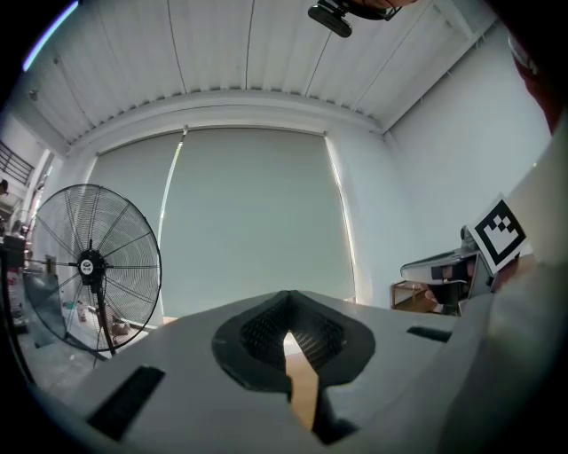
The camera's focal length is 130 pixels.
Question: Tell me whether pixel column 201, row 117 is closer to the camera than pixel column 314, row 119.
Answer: yes

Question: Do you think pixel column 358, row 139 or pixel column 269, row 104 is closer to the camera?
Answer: pixel column 269, row 104

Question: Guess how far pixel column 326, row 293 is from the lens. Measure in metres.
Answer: 1.078

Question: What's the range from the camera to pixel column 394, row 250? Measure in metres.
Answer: 1.137

